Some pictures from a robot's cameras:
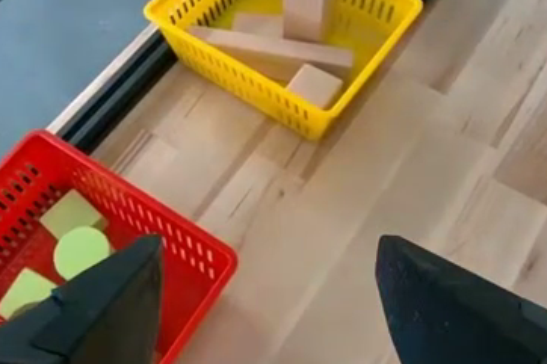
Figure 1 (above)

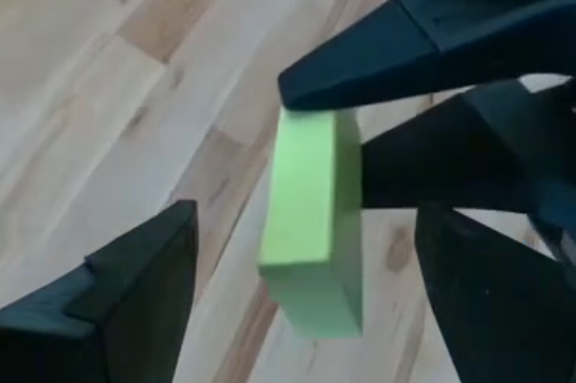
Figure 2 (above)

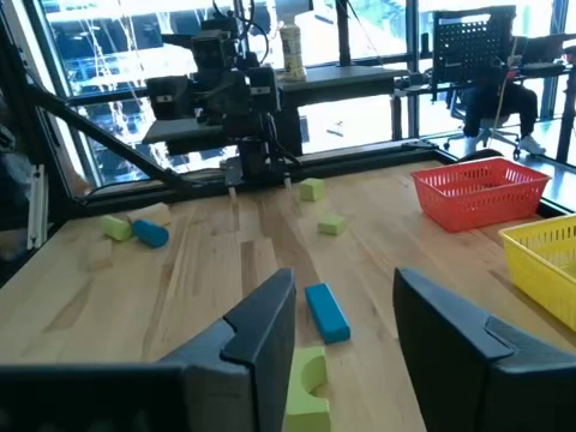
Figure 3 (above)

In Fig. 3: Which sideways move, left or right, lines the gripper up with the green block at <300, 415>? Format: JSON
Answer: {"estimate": "left"}
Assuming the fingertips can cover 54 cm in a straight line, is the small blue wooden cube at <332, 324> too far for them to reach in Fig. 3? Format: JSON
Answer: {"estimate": false}
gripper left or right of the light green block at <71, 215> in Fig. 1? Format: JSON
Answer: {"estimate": "right"}
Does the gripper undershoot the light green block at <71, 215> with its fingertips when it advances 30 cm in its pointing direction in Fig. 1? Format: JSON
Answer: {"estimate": false}
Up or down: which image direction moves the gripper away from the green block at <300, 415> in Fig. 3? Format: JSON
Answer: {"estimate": "up"}
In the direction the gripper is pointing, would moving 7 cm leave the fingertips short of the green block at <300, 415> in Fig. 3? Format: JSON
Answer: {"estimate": true}
